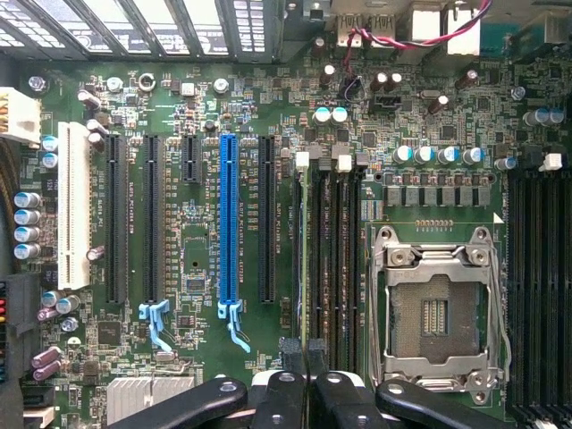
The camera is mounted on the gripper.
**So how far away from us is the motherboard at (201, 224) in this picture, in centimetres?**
Around 19.6 cm.

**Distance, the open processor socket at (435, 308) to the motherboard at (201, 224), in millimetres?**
Around 141 mm.

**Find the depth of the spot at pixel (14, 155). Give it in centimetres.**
Around 18.7 cm.

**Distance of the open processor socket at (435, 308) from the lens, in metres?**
Around 0.199 m.

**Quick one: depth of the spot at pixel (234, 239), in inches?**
Around 7.5 in.

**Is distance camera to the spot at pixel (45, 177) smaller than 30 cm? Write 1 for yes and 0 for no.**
1

